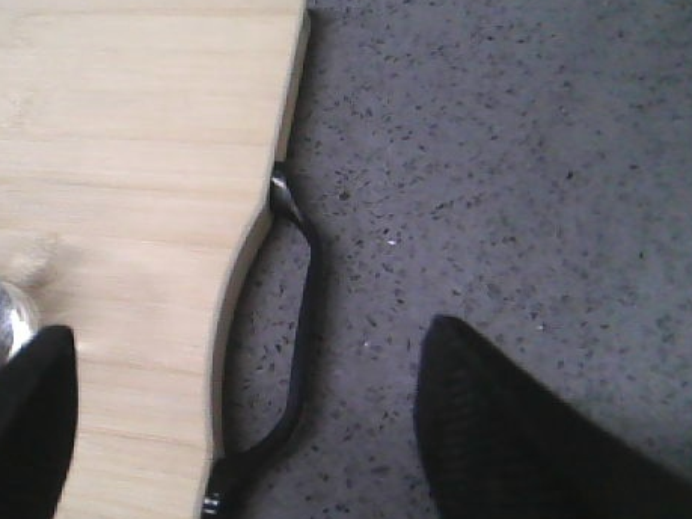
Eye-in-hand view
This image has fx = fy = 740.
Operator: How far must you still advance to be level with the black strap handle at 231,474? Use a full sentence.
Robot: The black strap handle at 231,474 lies ahead of the gripper tips, along the gripper axis, by 5.8cm.
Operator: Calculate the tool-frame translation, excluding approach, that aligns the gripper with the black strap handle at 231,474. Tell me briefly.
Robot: You'd move 0.6cm left and 7.3cm down.
